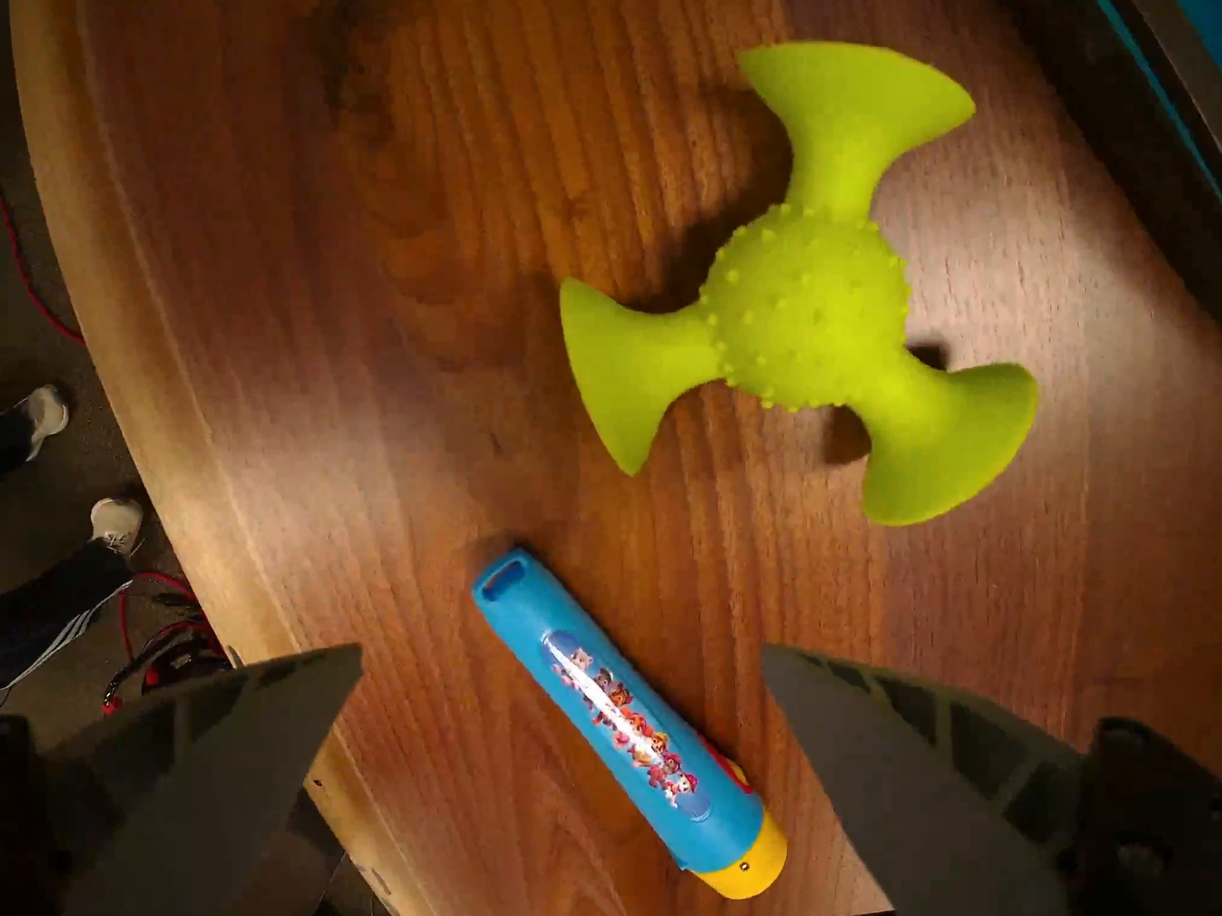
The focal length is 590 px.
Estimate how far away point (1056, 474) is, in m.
0.159
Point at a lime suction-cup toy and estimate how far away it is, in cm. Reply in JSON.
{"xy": [794, 319], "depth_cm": 12.2}
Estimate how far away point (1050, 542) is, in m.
0.166
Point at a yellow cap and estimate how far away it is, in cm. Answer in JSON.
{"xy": [762, 862], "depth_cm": 19.5}
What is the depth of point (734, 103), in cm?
14.1
